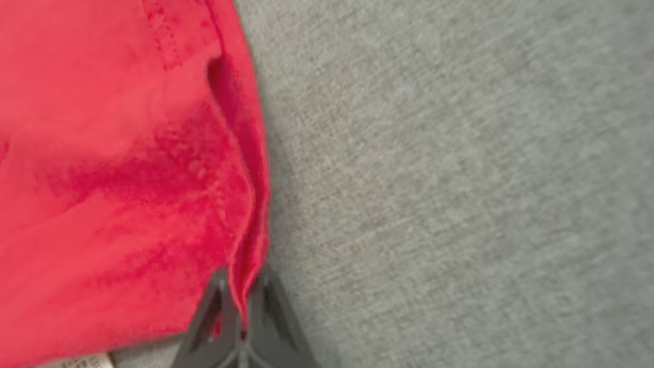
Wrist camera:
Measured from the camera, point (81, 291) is 10.1 cm away.
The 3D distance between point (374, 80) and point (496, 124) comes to 2.5 cm.
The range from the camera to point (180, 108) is 10.2 cm.
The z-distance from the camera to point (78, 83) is 12.8 cm.
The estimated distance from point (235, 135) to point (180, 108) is 1.4 cm.
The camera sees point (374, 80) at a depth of 10.2 cm.
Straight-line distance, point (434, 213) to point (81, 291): 7.8 cm.
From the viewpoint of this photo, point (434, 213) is 8.9 cm away.
